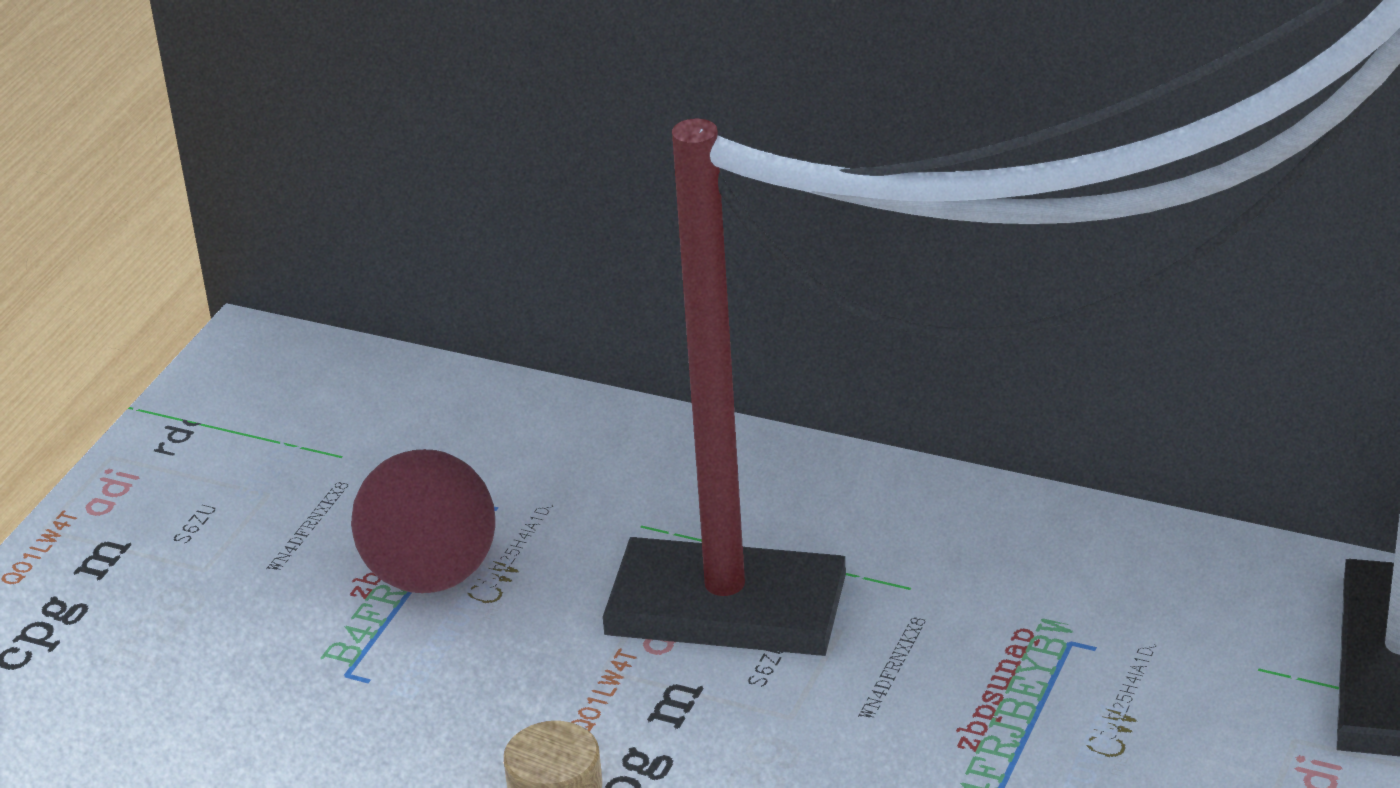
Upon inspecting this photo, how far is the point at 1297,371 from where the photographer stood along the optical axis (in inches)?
51.54

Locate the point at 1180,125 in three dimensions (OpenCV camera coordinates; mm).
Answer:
(208, -116, 1259)

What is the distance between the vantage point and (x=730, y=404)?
1.266m

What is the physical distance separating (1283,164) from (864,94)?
0.629 feet

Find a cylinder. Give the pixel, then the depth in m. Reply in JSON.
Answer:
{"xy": [553, 757], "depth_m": 1.239}

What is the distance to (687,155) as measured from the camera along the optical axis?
46.66 inches

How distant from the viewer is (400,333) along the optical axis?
1524 millimetres

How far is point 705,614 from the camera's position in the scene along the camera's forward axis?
1.317 meters

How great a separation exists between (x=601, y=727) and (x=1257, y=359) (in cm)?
33.8

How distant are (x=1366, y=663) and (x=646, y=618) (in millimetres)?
319

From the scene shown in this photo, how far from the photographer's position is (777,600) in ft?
4.337

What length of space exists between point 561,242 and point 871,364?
0.167 meters

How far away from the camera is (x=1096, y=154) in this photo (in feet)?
3.796

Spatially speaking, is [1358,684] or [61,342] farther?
[61,342]

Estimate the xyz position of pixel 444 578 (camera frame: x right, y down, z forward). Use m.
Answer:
(-0.117, 0.084, 1.334)

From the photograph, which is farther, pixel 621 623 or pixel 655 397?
pixel 655 397

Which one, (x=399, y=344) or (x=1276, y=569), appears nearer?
(x=1276, y=569)

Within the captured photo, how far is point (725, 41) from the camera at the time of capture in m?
1.330
